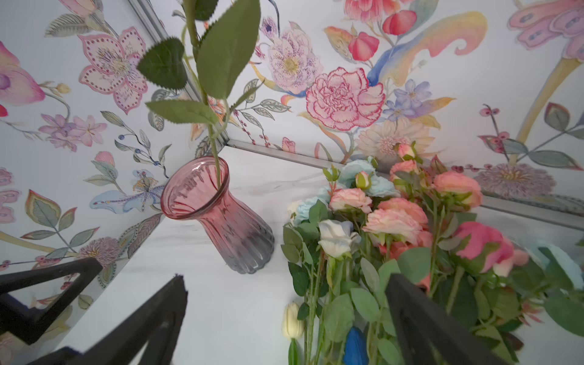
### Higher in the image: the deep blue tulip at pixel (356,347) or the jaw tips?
The jaw tips.

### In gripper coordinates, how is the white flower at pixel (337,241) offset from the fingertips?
7.4 cm right, 12.4 cm down, 16.2 cm forward.

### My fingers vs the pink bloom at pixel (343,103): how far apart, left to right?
10.9 cm right.

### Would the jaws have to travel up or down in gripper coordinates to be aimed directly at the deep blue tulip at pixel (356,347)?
Down.

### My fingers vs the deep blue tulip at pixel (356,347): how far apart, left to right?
9.0 cm right.

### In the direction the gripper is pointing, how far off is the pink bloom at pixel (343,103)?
34.7 cm.

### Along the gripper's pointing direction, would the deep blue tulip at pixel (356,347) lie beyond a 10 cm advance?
No.

